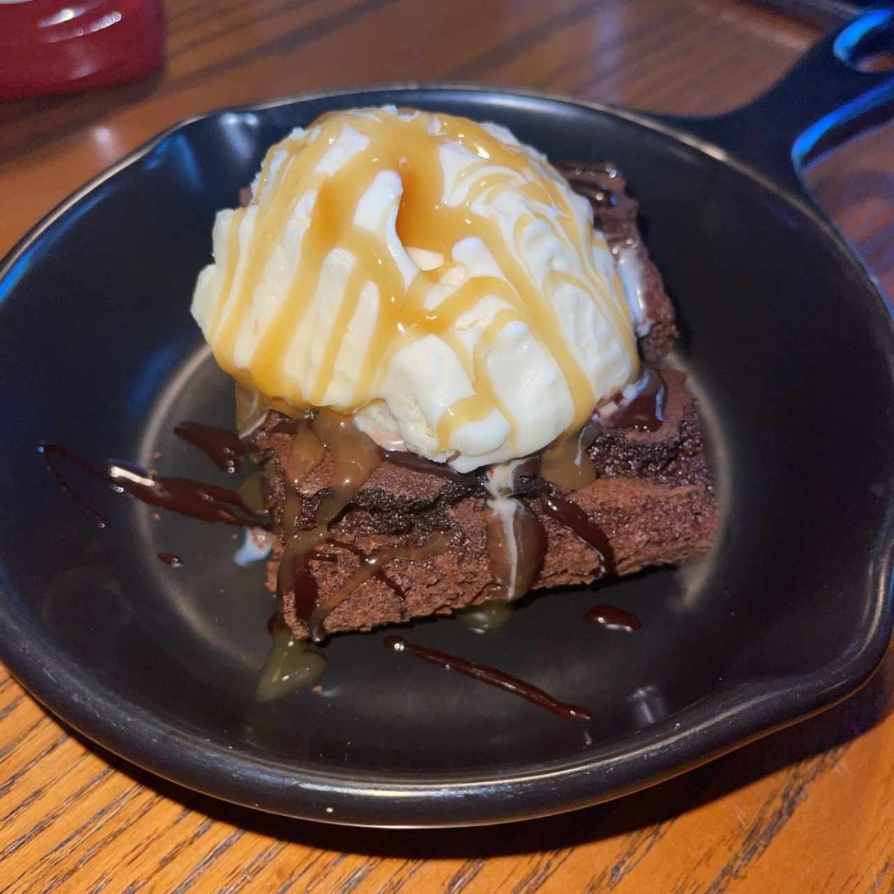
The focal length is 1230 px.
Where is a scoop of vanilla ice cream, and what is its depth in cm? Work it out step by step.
Location: (421, 289)
Edge pixels: (214, 228), (635, 353)
Apparent size = √((635 − 214)² + (353 − 228)²) = 439 px
Physical size ≈ 7.6 cm
Depth = focal length × physical size / apparent size = 1230 × 7.6 / 439 = 21.3 cm
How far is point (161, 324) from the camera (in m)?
0.267
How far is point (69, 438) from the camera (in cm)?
23.9
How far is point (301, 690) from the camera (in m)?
0.219
